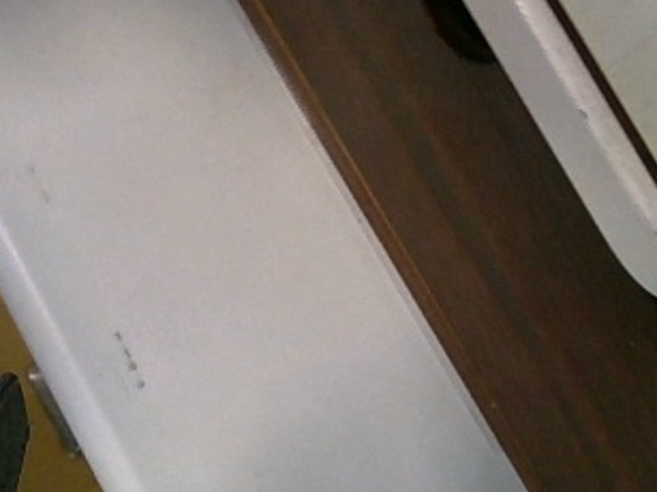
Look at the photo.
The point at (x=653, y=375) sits 24 cm from the camera.
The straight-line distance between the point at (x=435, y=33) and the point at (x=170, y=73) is 12 cm.
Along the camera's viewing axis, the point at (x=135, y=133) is 31 cm out.
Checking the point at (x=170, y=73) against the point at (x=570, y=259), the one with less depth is the point at (x=570, y=259).
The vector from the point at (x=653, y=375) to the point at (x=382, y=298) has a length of 12 cm.
